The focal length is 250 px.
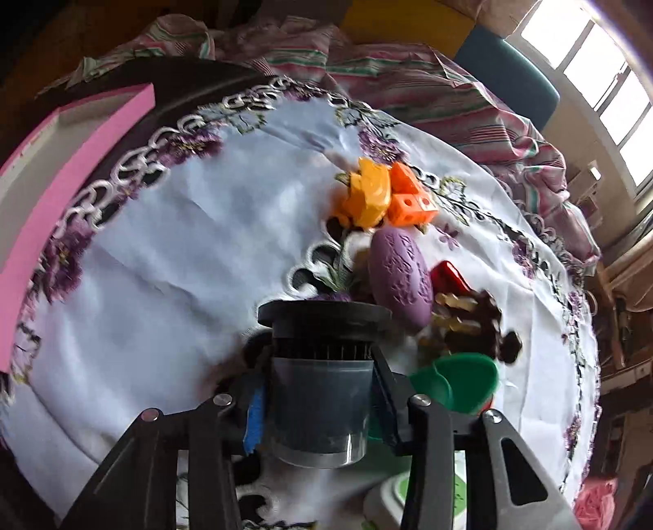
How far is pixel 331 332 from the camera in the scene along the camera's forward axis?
0.09 metres

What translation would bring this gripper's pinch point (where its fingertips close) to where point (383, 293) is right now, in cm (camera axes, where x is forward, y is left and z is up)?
(1.7, -3.6, 3.1)

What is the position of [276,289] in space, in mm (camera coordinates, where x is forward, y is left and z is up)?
(142, 25, -3)

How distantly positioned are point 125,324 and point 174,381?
4.2 cm

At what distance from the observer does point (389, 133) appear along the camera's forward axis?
0.876 ft

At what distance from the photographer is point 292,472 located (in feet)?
0.33

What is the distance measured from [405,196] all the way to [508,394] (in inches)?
7.82

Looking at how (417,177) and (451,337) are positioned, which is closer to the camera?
(451,337)

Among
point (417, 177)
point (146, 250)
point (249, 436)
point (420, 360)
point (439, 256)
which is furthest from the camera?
point (417, 177)

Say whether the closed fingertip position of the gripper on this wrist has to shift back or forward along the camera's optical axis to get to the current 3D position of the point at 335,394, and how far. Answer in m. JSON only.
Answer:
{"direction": "back", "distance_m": 0.047}

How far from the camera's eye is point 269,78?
0.27 m

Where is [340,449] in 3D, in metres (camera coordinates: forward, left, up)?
(0.078, -0.007, -0.061)

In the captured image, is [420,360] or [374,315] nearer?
[374,315]

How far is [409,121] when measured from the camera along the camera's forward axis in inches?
15.42

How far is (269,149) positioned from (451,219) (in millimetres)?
188

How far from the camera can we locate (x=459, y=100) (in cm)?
32.9

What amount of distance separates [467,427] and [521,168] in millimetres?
472

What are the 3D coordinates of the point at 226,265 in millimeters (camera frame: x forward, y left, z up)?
(138, 55, 11)

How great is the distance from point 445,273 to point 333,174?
0.12m

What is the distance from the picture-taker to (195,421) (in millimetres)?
63

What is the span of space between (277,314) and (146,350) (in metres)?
0.08

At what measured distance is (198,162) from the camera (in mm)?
163

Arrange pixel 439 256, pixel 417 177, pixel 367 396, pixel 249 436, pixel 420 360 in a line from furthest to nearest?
pixel 417 177 > pixel 439 256 > pixel 420 360 > pixel 367 396 > pixel 249 436

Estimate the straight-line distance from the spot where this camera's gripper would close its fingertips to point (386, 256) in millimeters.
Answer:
71

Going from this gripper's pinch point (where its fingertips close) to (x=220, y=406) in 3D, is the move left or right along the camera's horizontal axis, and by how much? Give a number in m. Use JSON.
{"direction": "left", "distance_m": 0.035}

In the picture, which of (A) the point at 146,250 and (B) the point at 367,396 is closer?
(B) the point at 367,396

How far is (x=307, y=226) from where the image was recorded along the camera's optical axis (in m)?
0.17
